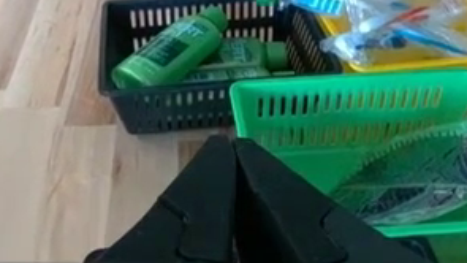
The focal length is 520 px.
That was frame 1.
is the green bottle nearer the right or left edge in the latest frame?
left
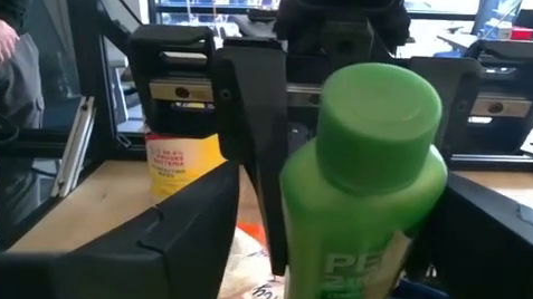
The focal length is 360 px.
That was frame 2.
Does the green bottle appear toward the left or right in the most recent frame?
right
